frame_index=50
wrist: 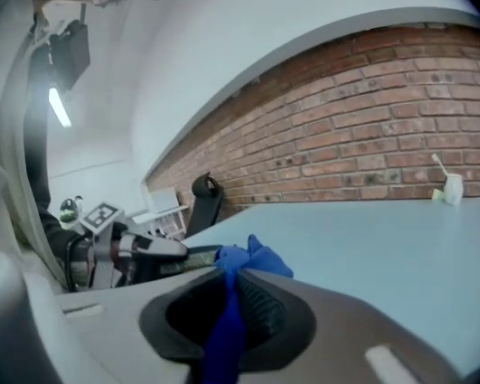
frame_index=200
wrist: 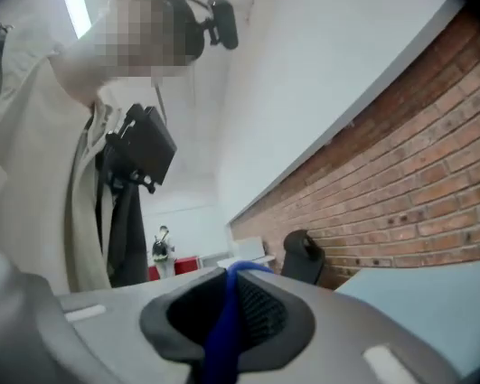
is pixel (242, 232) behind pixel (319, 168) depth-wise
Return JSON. {"value": true}
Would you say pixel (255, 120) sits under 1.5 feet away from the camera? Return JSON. {"value": false}
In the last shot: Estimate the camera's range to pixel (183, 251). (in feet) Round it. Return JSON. {"value_ft": 10}
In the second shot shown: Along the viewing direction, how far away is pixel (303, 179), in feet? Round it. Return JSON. {"value_ft": 3}
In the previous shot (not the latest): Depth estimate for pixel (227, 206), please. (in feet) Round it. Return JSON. {"value_ft": 3}
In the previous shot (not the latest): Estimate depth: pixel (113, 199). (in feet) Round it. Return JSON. {"value_ft": 8}
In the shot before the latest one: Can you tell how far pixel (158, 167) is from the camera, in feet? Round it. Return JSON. {"value_ft": 7}
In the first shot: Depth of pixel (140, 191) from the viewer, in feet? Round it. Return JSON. {"value_ft": 9}
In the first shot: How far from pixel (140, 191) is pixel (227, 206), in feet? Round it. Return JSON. {"value_ft": 9}
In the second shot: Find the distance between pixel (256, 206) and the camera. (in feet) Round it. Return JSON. {"value_ft": 5}
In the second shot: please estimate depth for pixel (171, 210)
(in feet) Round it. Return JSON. {"value_ft": 11}
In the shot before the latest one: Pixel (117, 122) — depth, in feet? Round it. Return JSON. {"value_ft": 7}
